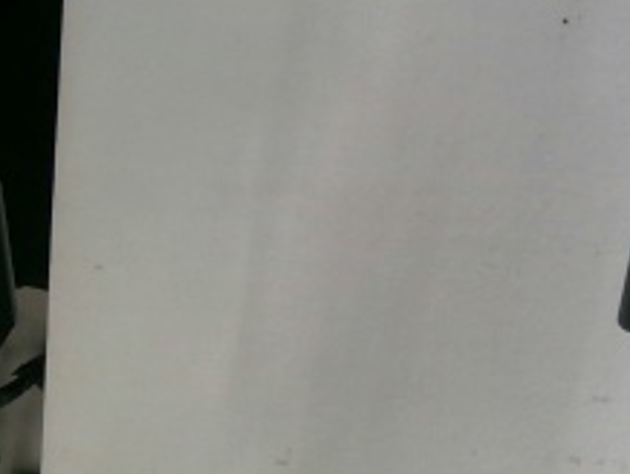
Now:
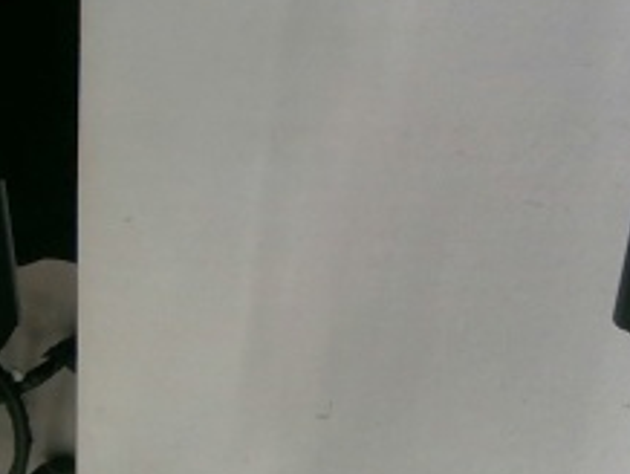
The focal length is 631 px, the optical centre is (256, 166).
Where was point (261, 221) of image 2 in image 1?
[228, 272]
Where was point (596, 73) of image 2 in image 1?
[549, 144]
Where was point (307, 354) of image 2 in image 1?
[268, 401]
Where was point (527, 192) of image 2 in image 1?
[482, 253]
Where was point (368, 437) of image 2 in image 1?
out of view
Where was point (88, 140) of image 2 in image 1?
[62, 189]
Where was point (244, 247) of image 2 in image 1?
[210, 297]
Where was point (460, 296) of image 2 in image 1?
[416, 350]
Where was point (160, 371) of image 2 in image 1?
[125, 414]
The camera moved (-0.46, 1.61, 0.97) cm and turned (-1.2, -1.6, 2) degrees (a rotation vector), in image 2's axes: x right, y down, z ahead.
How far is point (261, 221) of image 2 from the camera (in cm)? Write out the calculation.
Match in image 1: (228, 272)
Lens distortion: small
With the camera's turn undone = (228, 272) rotated by (1.2, 1.6, -2) degrees = (249, 259)
Disparity in y = 259 - 221 = 38 px
Pixels from centre = 259 - 166 = 93 px
Depth = (focal length * move down - pixels from centre * move ahead) / disparity = (631 * 1.61 - 93 * 0.97) / 38 = (1015.91 - 90.21) / 38 = 925.7 / 38 = 24.4 cm
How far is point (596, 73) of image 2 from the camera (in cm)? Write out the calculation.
Match in image 1: (549, 144)
Lens distortion: small
With the camera's turn undone = (549, 144) rotated by (1.2, 1.6, -2) degrees = (570, 120)
Disparity in y = 120 - 73 = 47 px
Pixels from centre = 120 - 166 = -46 px
Depth = (focal length * move down - pixels from centre * move ahead) / disparity = (631 * 1.61 - (-46) * 0.97) / 47 = (1015.91 - (-44.62)) / 47 = 1060.53 / 47 = 22.6 cm
